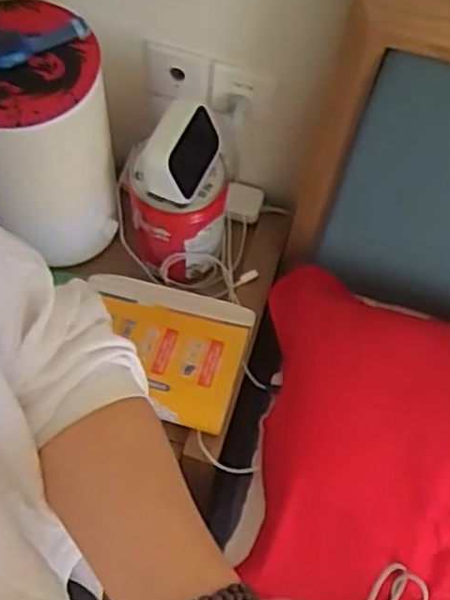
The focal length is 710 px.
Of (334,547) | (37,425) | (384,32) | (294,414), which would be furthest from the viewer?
(294,414)

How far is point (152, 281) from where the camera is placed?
103.8 centimetres

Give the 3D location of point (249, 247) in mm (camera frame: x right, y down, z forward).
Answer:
(36, -77, 1061)

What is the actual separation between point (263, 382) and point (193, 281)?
0.184 m

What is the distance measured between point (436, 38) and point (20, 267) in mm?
497

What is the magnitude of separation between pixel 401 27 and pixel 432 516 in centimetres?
54.4

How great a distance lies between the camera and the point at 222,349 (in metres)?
0.963

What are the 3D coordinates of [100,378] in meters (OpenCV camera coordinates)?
(-0.069, 0.044, 0.391)

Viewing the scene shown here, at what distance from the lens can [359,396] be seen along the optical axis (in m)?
0.905

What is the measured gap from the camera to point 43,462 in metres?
0.376

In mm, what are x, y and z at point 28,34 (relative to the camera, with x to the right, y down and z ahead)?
(-227, -305, 835)

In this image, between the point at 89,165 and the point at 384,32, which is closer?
the point at 384,32

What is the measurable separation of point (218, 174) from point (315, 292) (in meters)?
0.203

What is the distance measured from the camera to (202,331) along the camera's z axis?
3.204 ft

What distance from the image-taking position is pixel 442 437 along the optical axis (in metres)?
0.866

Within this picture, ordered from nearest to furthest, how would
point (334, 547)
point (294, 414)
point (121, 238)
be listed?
point (334, 547) → point (294, 414) → point (121, 238)

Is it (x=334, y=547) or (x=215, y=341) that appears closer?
(x=334, y=547)

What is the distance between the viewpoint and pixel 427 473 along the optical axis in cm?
85.7

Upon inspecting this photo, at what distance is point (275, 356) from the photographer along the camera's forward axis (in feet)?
3.402

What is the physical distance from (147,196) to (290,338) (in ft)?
0.872

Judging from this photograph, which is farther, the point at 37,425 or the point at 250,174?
the point at 250,174

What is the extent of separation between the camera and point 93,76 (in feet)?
2.643

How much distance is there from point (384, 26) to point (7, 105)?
0.401 meters
